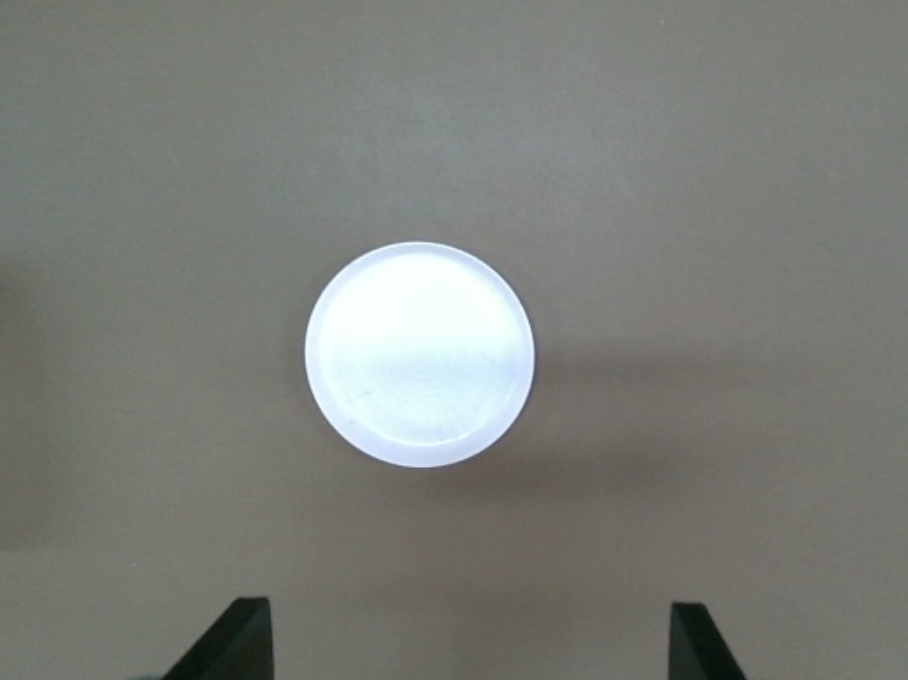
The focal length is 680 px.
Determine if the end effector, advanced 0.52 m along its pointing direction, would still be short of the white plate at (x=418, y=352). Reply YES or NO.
NO
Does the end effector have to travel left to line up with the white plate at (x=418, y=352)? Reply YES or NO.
YES
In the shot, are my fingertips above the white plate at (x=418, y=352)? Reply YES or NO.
NO
